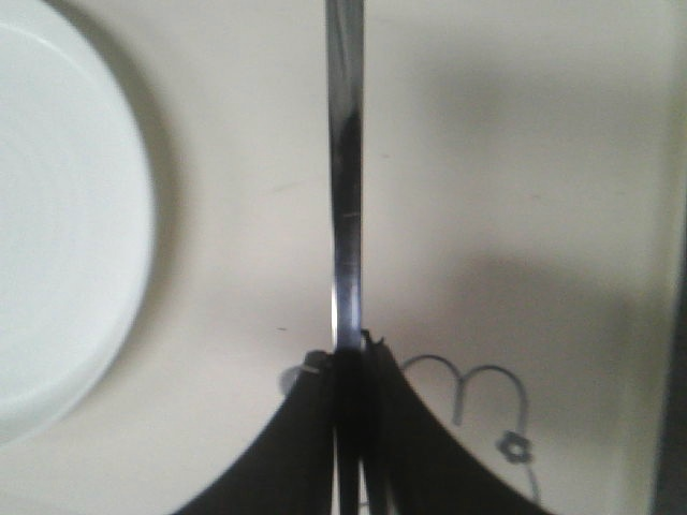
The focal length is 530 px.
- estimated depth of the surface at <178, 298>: 0.20 metres
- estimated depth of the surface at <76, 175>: 0.21 metres
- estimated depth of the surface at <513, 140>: 0.19 metres
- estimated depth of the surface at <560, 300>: 0.19 metres
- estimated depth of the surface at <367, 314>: 0.20 metres
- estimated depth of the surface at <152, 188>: 0.20 metres
